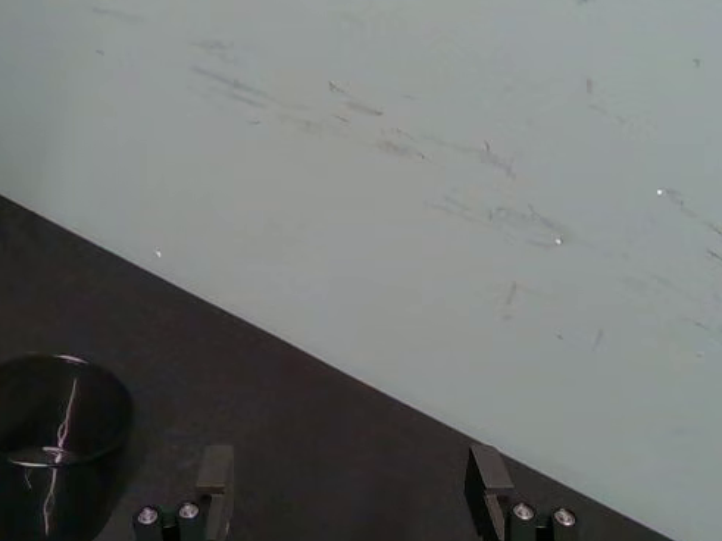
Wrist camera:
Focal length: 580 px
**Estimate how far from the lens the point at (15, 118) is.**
45.3 cm

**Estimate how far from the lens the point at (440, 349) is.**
41.7 cm

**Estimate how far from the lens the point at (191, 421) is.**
33.1 cm

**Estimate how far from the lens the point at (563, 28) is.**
33.9 cm

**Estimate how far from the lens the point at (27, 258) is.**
40.8 cm

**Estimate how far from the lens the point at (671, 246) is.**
35.9 cm

